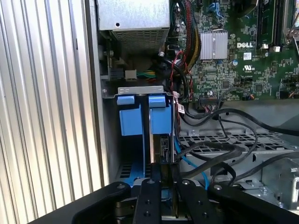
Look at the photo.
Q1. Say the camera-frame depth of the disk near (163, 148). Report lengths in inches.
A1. 7.6 in.

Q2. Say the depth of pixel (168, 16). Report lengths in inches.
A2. 6.3 in.

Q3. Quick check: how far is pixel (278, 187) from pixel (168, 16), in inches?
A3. 9.1 in.

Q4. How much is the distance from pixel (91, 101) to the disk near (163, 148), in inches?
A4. 7.5 in.

